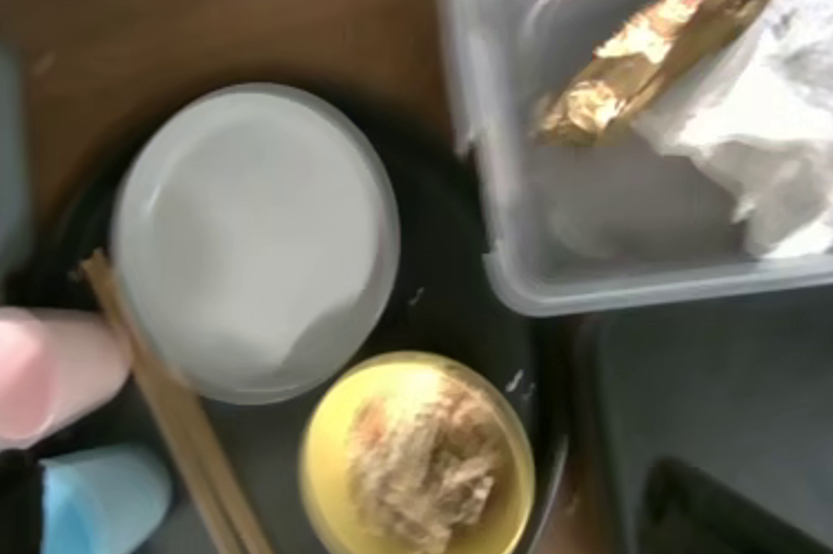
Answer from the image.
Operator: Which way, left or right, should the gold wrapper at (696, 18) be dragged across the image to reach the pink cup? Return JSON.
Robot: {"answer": "left"}
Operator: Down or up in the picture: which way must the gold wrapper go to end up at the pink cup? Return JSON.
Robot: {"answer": "down"}
